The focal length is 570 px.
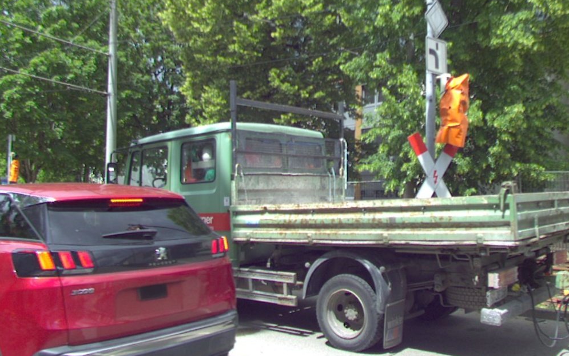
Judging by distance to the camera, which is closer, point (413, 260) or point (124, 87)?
point (413, 260)

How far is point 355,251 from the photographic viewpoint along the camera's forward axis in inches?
201

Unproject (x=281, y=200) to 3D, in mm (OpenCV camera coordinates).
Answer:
(-35, 272, 7021)

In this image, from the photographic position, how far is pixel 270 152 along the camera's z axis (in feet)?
23.0

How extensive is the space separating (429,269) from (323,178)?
2.48 metres

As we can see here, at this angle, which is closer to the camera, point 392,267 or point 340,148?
point 392,267

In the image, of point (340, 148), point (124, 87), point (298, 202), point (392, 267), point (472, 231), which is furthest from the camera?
point (124, 87)

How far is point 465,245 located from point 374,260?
35.8 inches

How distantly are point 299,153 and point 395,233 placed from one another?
8.81 ft

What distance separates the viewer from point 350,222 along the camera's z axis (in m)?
5.31

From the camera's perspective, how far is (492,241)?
14.5ft

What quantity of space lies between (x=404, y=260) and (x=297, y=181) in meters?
2.02

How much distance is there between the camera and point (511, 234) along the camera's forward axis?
4.32 m

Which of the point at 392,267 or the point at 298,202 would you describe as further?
the point at 298,202

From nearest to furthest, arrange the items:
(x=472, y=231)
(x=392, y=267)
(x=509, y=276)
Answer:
1. (x=472, y=231)
2. (x=509, y=276)
3. (x=392, y=267)

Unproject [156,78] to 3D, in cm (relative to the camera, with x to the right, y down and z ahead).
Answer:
(-895, -677, 4034)

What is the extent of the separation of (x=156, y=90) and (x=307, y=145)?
90.2 feet

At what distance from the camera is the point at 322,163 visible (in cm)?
781

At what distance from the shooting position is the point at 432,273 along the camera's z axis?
216 inches

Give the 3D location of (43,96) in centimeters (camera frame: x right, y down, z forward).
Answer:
(-1249, -408, 2986)

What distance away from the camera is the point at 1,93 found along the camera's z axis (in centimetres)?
3297

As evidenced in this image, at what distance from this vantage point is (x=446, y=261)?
16.6 ft

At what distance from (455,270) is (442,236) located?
822 mm
